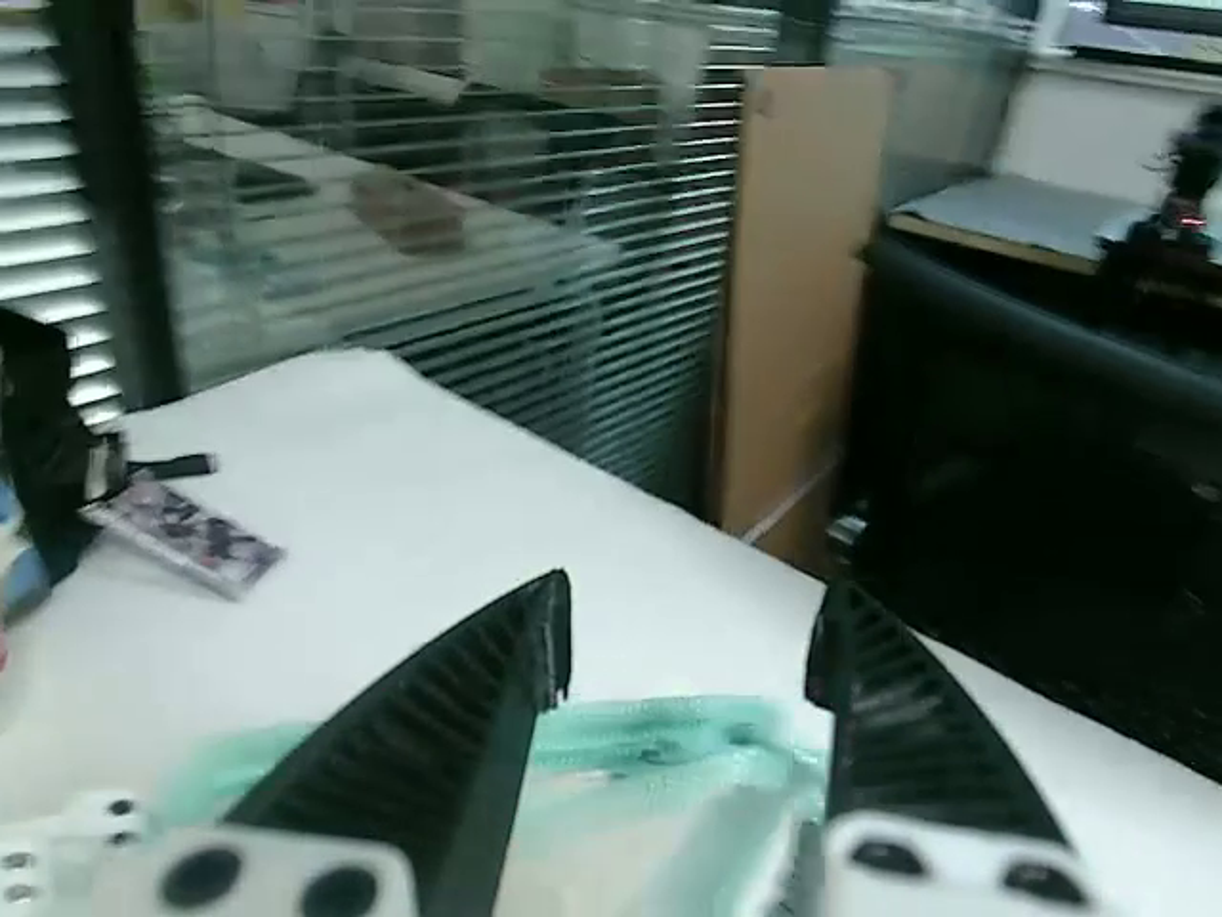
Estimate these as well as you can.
Please work out how wide the small printed card is.

roughly 4.3 centimetres

How far back from the lens is the small printed card?

roughly 50.1 centimetres

How far does the small printed card extend at its longest?

roughly 9.4 centimetres

